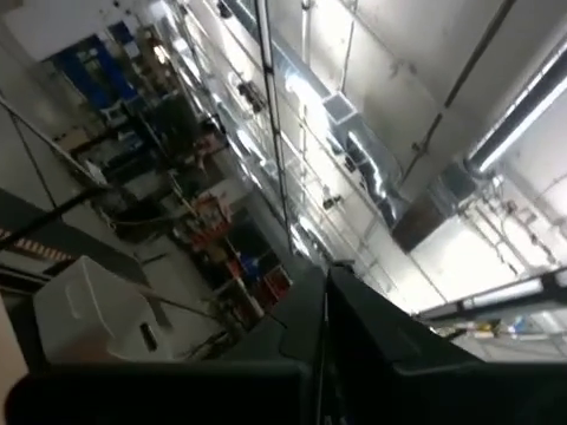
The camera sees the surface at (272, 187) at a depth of 436 centimetres.
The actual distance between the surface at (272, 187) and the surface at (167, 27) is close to 203 centimetres.
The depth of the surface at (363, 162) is 342 centimetres.
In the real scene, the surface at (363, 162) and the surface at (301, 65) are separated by 104 centimetres, point to point.
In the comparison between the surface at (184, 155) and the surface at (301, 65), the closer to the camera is the surface at (301, 65).
